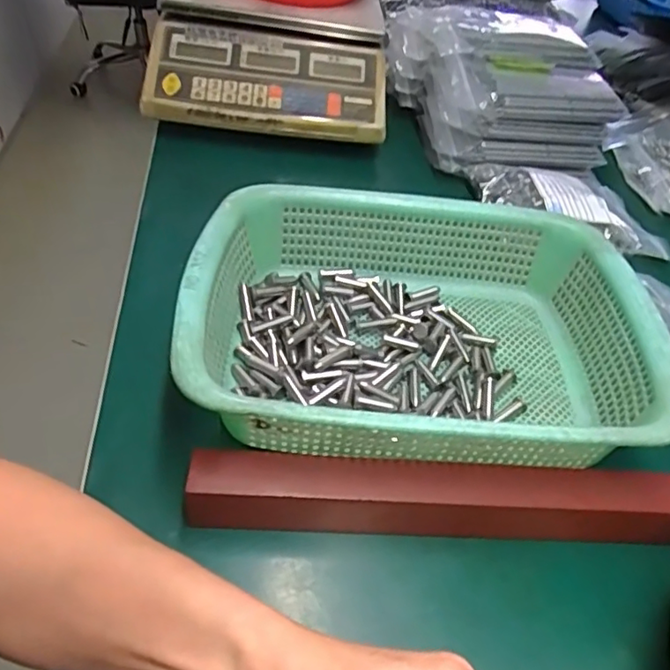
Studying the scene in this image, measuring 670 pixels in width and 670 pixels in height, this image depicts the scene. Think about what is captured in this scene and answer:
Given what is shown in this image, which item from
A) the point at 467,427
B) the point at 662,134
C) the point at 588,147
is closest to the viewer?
the point at 467,427

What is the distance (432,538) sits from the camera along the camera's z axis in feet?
1.09

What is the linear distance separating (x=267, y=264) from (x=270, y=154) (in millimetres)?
218

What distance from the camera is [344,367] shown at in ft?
1.29

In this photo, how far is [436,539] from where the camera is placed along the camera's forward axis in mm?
332

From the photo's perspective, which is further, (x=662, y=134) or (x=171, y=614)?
(x=662, y=134)

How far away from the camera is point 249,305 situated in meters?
0.42

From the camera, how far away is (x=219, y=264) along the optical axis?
374 millimetres

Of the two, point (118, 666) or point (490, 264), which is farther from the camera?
point (490, 264)

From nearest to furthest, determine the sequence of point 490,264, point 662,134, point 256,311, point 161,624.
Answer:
point 161,624, point 256,311, point 490,264, point 662,134

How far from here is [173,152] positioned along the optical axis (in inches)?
23.61

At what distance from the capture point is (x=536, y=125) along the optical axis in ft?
1.92

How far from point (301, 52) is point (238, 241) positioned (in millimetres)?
308

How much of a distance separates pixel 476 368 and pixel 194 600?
0.25 m

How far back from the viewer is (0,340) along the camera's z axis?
169.6 centimetres

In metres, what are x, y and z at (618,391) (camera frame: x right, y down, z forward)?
(0.184, 0.037, 0.364)

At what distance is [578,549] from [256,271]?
0.29 m

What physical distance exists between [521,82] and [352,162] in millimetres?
200

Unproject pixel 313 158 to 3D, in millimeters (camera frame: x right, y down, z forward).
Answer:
(-24, -199, 630)

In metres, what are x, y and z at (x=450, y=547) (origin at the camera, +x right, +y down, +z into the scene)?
(0.067, 0.122, 0.330)

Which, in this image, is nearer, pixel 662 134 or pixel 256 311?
pixel 256 311

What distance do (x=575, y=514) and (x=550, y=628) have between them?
0.202 ft

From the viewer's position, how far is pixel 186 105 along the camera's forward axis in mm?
572
